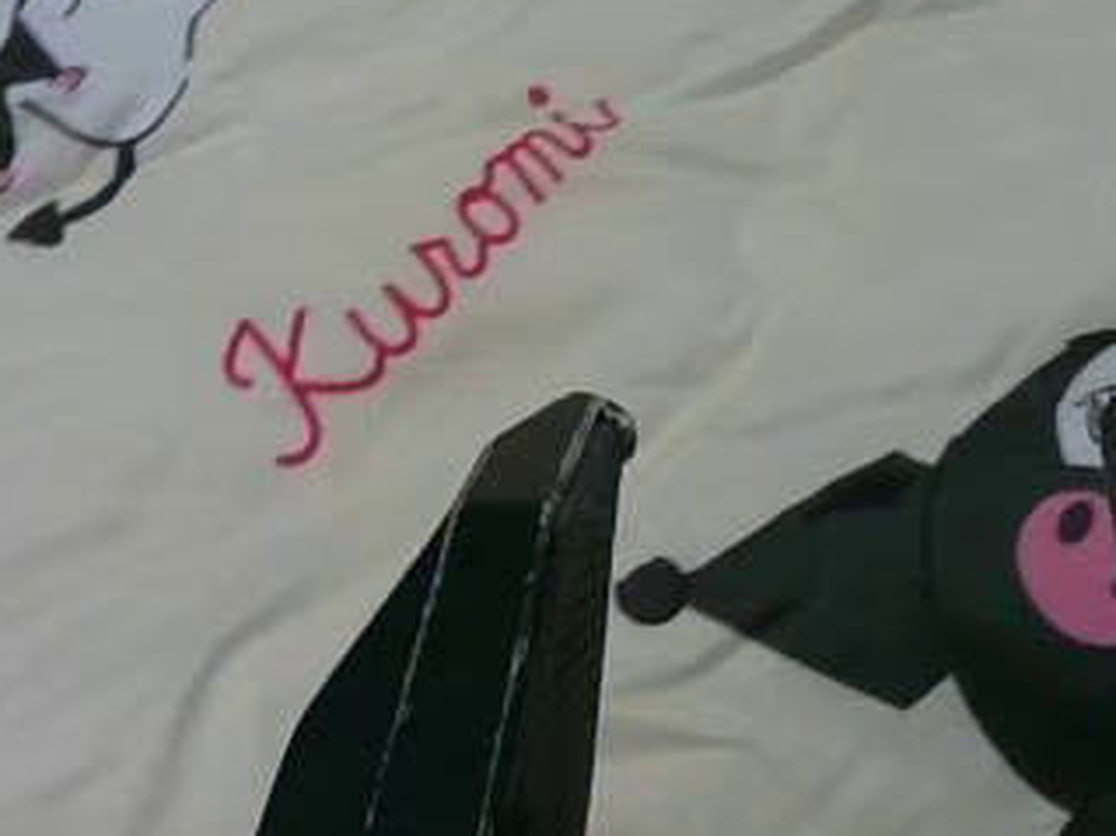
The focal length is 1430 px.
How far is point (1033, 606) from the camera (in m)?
0.337
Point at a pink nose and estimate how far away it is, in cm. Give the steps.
Pixel: (1068, 543)
Opposite edges: (1058, 495), (1080, 641)
Size in pixels = √((1080 − 1058)² + (641 − 495)²) = 148 px
True size ≈ 3.4 cm
Distance = focal length × true size / size in pixels = 1430 × 3.4 / 148 = 32.9 cm
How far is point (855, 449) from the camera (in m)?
0.359
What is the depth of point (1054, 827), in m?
0.326
